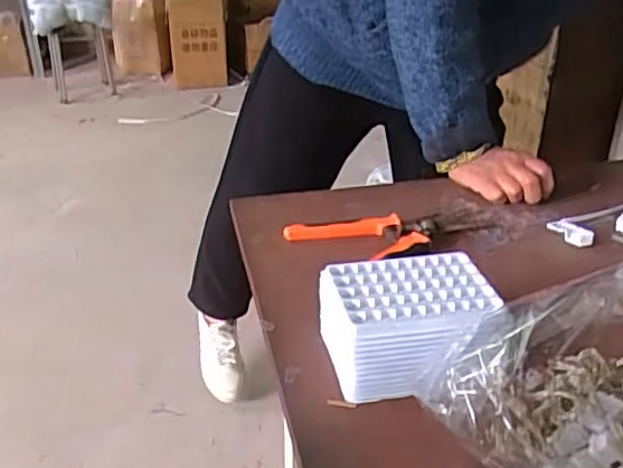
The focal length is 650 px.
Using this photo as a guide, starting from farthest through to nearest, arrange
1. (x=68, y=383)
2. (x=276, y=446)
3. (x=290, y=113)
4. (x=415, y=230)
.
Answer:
1. (x=68, y=383)
2. (x=276, y=446)
3. (x=290, y=113)
4. (x=415, y=230)

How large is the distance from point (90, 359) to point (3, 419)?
242 millimetres

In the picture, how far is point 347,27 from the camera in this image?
98.3cm

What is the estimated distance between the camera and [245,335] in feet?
5.177

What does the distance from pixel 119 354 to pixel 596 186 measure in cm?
120.3

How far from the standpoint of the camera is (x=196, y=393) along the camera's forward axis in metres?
1.498

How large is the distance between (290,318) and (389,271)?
10.4 cm

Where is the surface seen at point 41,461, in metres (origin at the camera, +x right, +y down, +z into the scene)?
(-0.553, 0.467, 1.322)

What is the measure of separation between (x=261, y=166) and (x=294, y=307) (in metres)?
0.864

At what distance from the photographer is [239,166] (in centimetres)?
144.6

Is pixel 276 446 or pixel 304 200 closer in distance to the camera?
pixel 304 200

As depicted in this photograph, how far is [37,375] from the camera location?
5.199 ft

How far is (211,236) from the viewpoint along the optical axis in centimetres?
141.4

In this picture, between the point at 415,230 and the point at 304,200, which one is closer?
the point at 415,230

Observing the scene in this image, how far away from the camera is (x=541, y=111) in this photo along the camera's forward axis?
1.506 metres

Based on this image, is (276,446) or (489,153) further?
(276,446)

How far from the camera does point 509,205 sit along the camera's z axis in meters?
0.799

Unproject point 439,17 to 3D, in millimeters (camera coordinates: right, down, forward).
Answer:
(148, -252, 769)

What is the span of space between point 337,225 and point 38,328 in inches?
51.15

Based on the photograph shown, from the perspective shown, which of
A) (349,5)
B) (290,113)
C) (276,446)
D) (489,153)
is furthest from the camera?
(276,446)

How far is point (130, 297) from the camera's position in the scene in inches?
72.18

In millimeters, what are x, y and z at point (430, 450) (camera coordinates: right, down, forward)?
(82, 150, 456)

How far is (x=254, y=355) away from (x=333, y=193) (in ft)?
2.722
